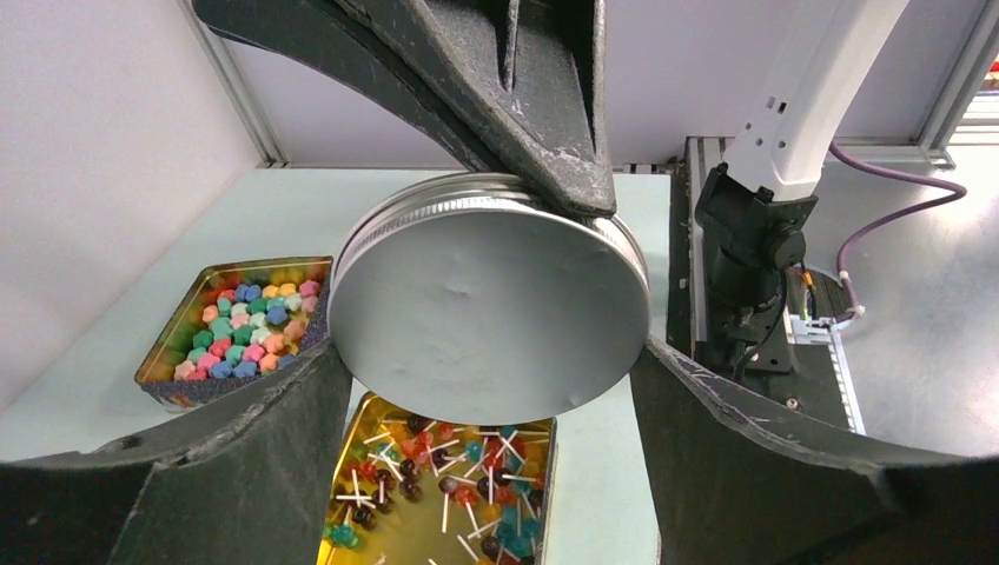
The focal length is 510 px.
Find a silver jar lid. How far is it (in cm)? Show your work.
Pixel: (487, 318)
Edges: (331, 298), (648, 298)
Span in pixels = 648 - 331 = 317 px
Real span ≈ 7.4 cm
Depth = focal length * real span / span in pixels = 510 * 7.4 / 317 = 11.9 cm
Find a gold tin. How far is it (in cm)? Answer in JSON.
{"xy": [407, 540], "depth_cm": 40.2}
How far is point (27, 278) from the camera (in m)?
0.58
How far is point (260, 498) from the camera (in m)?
0.08
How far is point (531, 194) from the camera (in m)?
0.11
